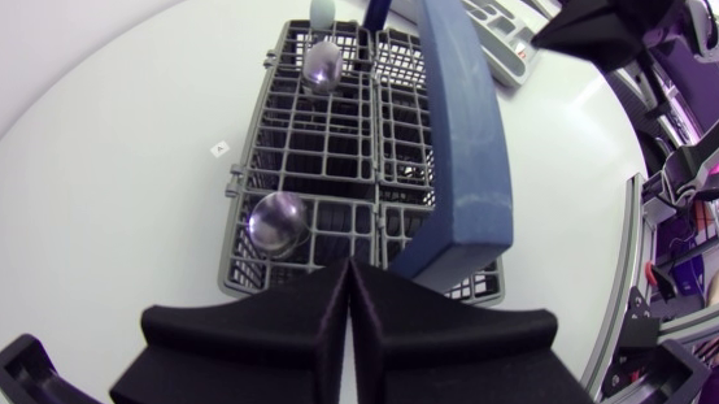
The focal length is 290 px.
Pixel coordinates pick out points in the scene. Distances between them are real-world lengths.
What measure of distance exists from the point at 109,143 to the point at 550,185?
0.580 m

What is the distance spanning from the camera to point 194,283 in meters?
0.221

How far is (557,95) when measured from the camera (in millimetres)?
467

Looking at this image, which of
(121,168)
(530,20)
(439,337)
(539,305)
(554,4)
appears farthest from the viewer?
(554,4)

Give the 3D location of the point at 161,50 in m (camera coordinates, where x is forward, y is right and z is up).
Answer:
(0.327, -0.299, 0.227)

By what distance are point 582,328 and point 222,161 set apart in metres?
0.472

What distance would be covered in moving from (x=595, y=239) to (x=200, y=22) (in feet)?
2.314

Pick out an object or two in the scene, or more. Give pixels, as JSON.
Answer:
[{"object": "cutlery basket", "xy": [400, 172]}, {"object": "blue handle", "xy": [465, 133]}]

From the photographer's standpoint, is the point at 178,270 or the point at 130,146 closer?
the point at 178,270

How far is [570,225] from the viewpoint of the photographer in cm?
33.1

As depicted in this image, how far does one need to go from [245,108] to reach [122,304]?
0.819ft

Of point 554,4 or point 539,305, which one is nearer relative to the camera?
point 539,305

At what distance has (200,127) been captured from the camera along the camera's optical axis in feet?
0.935

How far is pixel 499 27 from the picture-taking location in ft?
1.651

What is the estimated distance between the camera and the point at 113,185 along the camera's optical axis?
0.773 ft

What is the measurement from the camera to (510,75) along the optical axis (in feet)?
1.268

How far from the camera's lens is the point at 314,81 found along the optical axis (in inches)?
6.71

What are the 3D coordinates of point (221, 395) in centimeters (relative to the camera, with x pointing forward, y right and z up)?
(3.3, -2.0, -2.9)
